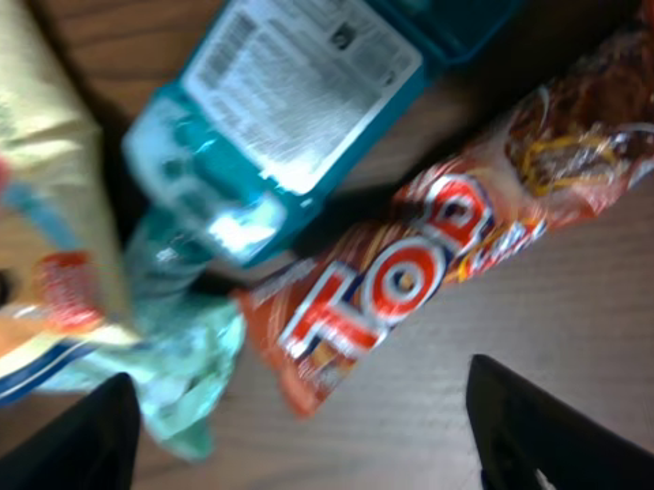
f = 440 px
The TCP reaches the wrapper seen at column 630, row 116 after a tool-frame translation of 9.5 centimetres to the right, 5.2 centimetres up and 5.5 centimetres forward.
